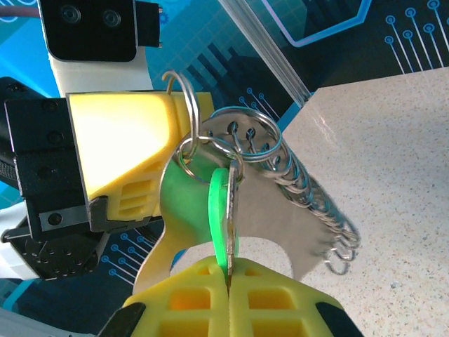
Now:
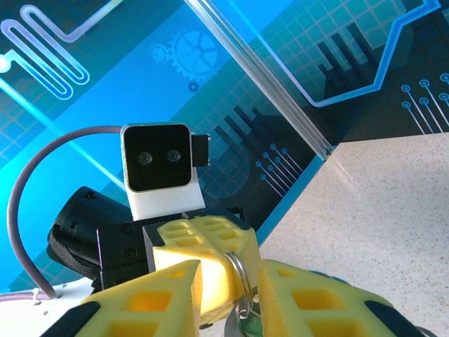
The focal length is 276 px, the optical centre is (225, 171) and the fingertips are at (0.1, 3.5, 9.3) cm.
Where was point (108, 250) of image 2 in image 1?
[23, 131]
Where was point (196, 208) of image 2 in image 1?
[142, 89]
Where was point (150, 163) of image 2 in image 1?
[78, 23]
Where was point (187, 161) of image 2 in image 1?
[130, 30]
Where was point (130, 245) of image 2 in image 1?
[54, 126]
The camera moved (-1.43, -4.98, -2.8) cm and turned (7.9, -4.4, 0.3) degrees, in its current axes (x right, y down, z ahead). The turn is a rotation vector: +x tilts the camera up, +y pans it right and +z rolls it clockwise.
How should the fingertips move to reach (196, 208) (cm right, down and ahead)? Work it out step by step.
Match in image 1: (142, 89)
Lens distortion: small
Corrected for the turn = (142, 89) rotated by (-7.9, 4.4, -0.3) degrees = (166, 131)
Shift in y = 131 − 208 = -77 px
Pixels from centre = 131 − 171 = -40 px
Depth = (focal length × move down − pixels from centre × move ahead) ÷ shift = (276 × (-4.98) − (-40) × (-2.8)) ÷ (-77) = (-1374.48 − 112) ÷ (-77) = -1486.48 ÷ (-77) = 19.3 cm
Right of the camera = (x − centre x) × depth ÷ focal length = (196 − 225) × 19.3 ÷ 276 = -2.0 cm
Down from the camera = (y − centre y) × depth ÷ focal length = (208 − 171) × 19.3 ÷ 276 = 2.6 cm
From the fingertips = (right, down, depth) − fingertips = (-2.0, 2.6, 19.3) − (0.1, 3.5, 9.3) = (-2.1, -0.9, 10.0) cm
Would the fingertips close on that exact spot? no
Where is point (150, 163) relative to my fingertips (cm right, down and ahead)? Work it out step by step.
Match in image 1: (78, 23)
Lens distortion: small
Corrected for the turn = (78, 23) rotated by (-7.9, 4.4, -0.3) degrees = (111, 74)
Shift in y = 74 − 163 = -89 px
Pixels from centre = 74 − 171 = -97 px
Depth = (focal length × move down − pixels from centre × move ahead) ÷ shift = (276 × (-4.98) − (-97) × (-2.8)) ÷ (-89) = (-1374.48 − 271.6) ÷ (-89) = -1646.08 ÷ (-89) = 18.5 cm
Right of the camera = (x − centre x) × depth ÷ focal length = (150 − 225) × 18.5 ÷ 276 = -5.0 cm
Down from the camera = (y − centre y) × depth ÷ focal length = (163 − 171) × 18.5 ÷ 276 = -0.5 cm
From the fingertips = (right, down, depth) − fingertips = (-5.0, -0.5, 18.5) − (0.1, 3.5, 9.3) = (-5.1, -4.0, 9.2) cm
Would the fingertips close on that exact spot? no
